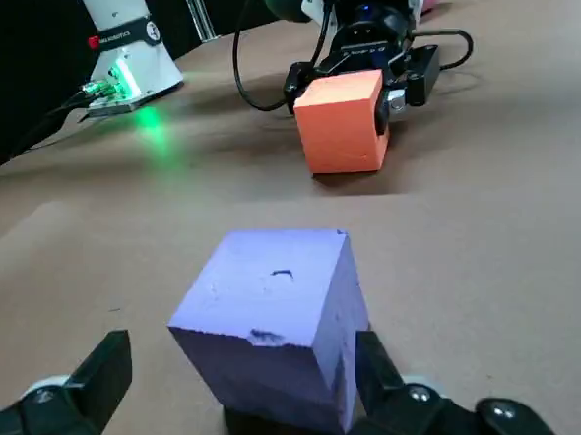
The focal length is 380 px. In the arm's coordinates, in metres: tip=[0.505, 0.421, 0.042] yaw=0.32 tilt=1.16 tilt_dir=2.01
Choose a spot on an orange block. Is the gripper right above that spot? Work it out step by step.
Orange block: at (342, 122)
Spot straight below the gripper: (246, 335)
Offset right in the image ≈ 0.071 m
Offset up in the image ≈ 0.178 m
Image right, in the arm's axes = (cos(yaw), sin(yaw)) = (cos(0.32), sin(0.32)) = (0.949, 0.315)
Image up, in the arm's axes = (-sin(yaw), cos(yaw)) = (-0.315, 0.949)
Move = offset right * image right + offset up * image up = 0.071 * (0.949, 0.315) + 0.178 * (-0.315, 0.949) = (0.011, 0.191) m
Goal = tip + move = (0.505, 0.421) + (0.011, 0.191) = (0.516, 0.612) m
Distance to move = sqrt(0.011^2 + 0.191^2) = 0.191 m
Lined up (within 0.02 m)? 0.191 >= 0.02, so no
